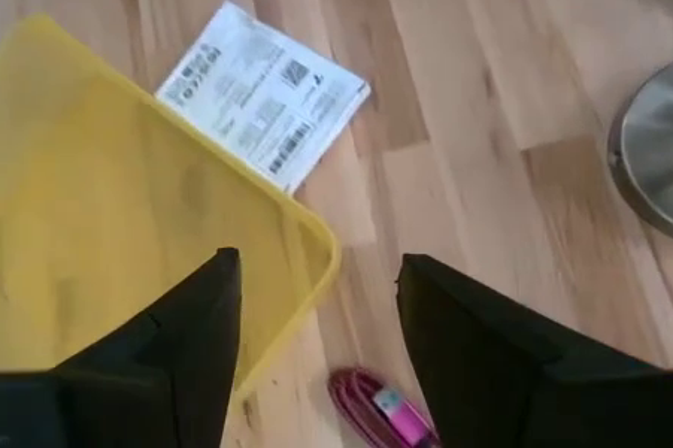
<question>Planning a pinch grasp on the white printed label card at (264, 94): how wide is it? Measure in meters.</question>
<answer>roughly 0.080 m</answer>
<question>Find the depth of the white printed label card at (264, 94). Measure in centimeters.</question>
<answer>roughly 30.6 cm</answer>
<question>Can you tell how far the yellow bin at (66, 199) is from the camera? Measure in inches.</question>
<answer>roughly 13.8 in</answer>
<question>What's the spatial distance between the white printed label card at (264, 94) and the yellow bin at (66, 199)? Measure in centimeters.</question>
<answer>roughly 16.6 cm</answer>
